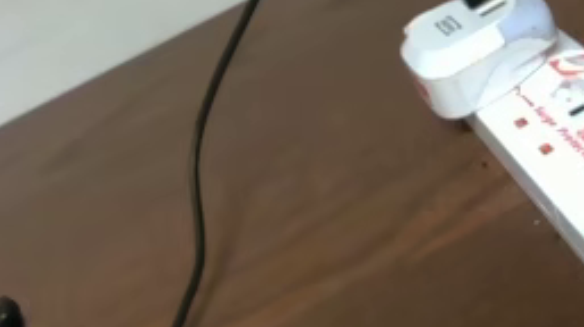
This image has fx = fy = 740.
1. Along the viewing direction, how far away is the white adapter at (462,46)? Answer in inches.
12.3 inches.
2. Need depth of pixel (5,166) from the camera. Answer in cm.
56.1 centimetres.
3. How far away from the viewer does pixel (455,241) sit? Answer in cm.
30.6 centimetres.
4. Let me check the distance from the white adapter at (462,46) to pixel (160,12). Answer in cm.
34.5 centimetres.
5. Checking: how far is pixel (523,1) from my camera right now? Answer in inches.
12.3 inches.
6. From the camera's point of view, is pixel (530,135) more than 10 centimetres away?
Yes.
